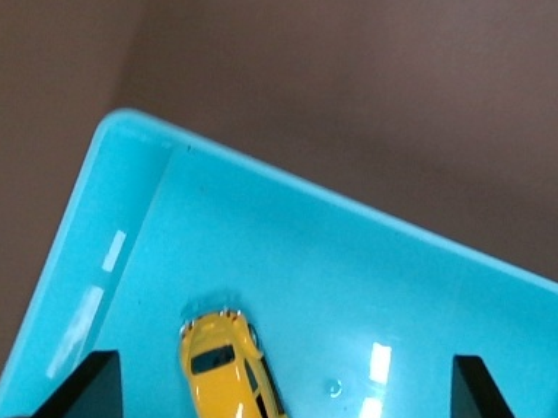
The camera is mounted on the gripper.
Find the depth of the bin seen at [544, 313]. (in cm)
35.5
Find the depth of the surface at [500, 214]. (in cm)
35.1
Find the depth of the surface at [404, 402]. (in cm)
36.9
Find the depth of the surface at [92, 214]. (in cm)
28.7
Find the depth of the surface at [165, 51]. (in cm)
35.4
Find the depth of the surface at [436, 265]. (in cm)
35.7
